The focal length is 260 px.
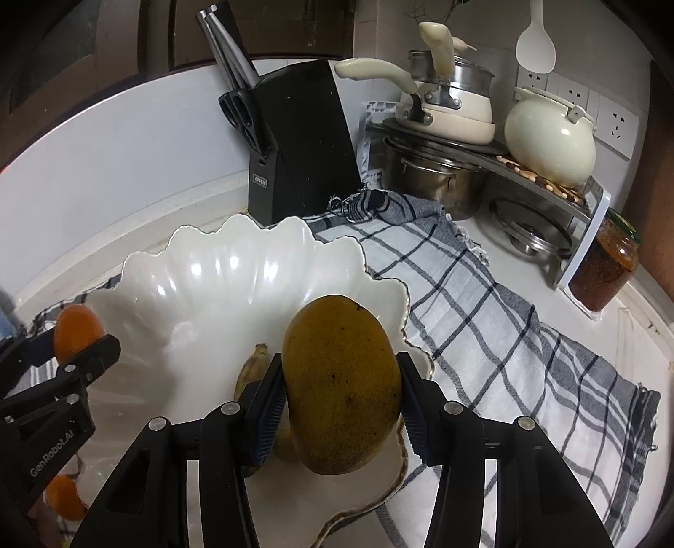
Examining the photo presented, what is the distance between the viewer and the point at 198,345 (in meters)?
0.209

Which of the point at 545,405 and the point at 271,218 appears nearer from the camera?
the point at 545,405

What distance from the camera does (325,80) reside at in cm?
24.1

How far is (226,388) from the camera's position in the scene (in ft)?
0.599

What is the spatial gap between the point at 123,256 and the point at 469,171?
0.545 meters

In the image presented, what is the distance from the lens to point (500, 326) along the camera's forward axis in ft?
0.756

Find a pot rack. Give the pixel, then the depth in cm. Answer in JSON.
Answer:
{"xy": [533, 188], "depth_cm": 24.5}

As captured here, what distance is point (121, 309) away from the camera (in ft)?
0.600

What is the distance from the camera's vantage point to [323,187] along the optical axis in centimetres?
34.6

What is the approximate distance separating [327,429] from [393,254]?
26.7 cm

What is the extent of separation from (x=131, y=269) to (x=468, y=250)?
393 millimetres

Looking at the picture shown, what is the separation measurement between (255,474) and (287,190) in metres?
0.307

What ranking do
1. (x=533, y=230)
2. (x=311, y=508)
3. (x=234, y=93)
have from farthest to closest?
(x=533, y=230) → (x=234, y=93) → (x=311, y=508)

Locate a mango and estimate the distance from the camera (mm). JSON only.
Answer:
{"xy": [341, 388], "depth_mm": 88}

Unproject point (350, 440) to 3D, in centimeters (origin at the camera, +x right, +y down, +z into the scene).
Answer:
(0.3, 5.3, 8.0)

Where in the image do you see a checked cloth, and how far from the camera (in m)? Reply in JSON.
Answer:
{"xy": [484, 321], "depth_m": 0.237}

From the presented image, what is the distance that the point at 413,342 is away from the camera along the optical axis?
0.751 ft

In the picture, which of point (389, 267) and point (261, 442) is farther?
point (389, 267)

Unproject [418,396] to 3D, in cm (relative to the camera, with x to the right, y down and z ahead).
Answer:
(2.7, 3.7, 8.4)

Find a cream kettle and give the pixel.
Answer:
(552, 138)

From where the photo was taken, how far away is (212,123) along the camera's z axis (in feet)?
0.944
